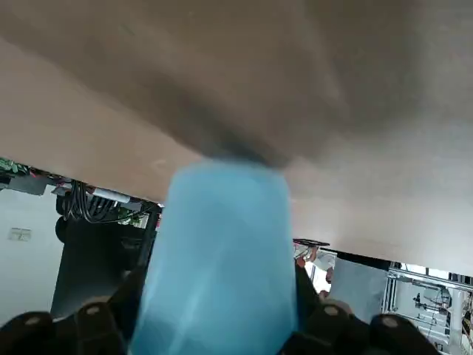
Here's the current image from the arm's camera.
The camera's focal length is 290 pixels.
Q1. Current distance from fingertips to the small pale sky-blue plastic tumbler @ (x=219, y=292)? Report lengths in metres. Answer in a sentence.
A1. From the fingertips, the distance to the small pale sky-blue plastic tumbler @ (x=219, y=292) comes to 0.044 m.

